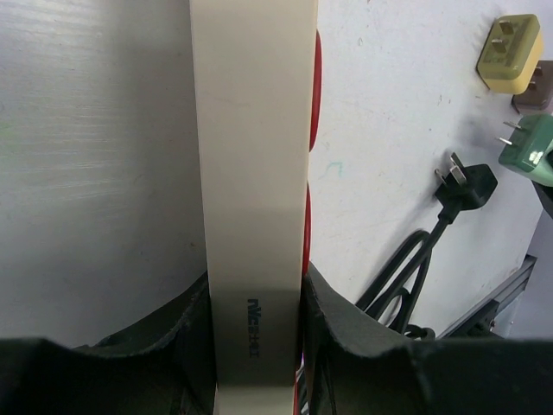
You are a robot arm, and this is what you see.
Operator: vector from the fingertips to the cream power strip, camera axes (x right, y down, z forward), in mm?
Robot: (2, -60, -76)
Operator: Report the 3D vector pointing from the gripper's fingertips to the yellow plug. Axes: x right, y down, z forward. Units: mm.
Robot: (168, -136, 82)
